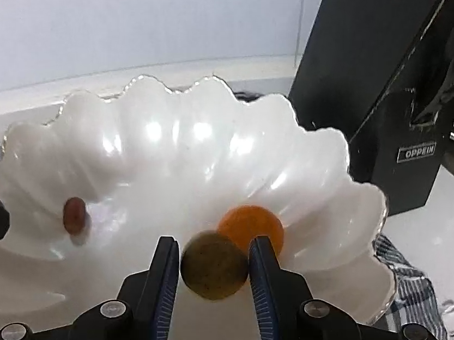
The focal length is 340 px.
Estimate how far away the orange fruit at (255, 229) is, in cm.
21.8
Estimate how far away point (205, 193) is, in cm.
27.0
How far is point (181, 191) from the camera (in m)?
0.27
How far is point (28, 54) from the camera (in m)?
0.29
